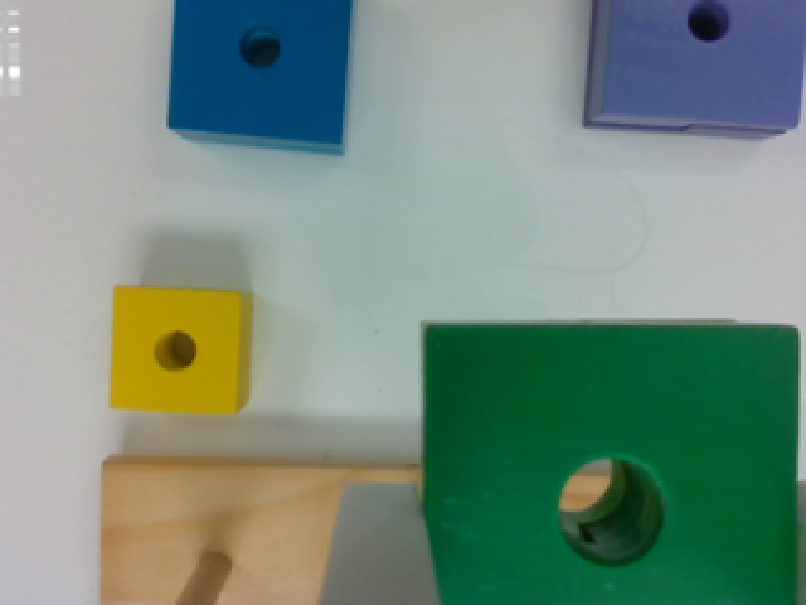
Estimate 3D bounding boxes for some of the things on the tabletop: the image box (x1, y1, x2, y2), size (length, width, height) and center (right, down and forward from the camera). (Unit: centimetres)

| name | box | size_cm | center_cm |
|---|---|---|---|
| yellow block | [111, 287, 252, 413] | [5.1, 4.8, 2.8] | [-8.8, 1.8, 31.7] |

